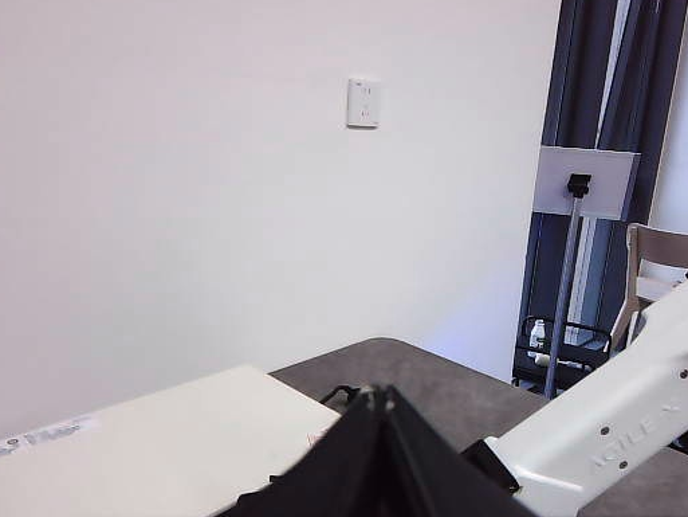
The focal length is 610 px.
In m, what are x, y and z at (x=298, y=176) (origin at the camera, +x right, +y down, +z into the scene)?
(-0.081, -0.146, 1.100)

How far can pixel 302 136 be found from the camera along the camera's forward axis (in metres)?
1.080

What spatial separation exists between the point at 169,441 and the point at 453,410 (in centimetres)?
61.7

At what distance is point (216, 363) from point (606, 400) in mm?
830

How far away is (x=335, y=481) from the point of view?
88 millimetres

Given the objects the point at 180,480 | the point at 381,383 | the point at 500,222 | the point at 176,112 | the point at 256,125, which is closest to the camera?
the point at 180,480

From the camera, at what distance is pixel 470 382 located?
1.183 metres

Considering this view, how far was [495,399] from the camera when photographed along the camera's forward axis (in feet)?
3.661

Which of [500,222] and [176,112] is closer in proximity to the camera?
[176,112]

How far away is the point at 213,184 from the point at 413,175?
0.515 metres

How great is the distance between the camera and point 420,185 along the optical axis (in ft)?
4.486

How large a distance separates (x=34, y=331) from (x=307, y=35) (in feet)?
2.021

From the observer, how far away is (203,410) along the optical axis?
0.623 m

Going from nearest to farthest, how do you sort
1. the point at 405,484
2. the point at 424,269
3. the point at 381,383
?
the point at 405,484
the point at 381,383
the point at 424,269

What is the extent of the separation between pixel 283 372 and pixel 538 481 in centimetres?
87.1

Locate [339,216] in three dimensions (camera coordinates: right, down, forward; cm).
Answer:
(-0.8, -8.2, 120.5)

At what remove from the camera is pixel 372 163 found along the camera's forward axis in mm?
1233

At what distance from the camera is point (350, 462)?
0.094 meters

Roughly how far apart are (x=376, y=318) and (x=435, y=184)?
0.340m

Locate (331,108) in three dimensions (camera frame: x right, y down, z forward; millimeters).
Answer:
(-21, -271, 1114)

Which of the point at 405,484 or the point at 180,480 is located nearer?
the point at 405,484

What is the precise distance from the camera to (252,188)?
1.034 m
